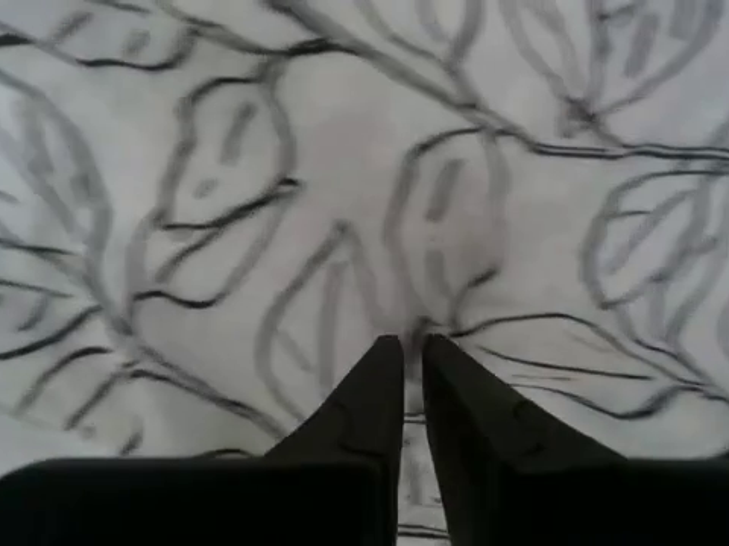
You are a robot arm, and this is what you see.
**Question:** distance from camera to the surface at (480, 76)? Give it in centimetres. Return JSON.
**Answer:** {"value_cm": 9.8}

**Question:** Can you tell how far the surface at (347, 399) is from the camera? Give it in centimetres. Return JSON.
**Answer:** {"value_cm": 7.3}

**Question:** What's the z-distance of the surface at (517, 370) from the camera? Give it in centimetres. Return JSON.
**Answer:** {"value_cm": 11.5}

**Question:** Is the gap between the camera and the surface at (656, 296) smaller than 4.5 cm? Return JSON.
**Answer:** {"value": false}

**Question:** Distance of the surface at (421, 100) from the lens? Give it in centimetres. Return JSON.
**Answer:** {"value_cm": 9.8}

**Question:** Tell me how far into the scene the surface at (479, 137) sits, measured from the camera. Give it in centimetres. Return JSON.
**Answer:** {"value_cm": 10.1}

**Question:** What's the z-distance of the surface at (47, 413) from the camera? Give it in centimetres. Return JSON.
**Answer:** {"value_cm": 11.6}

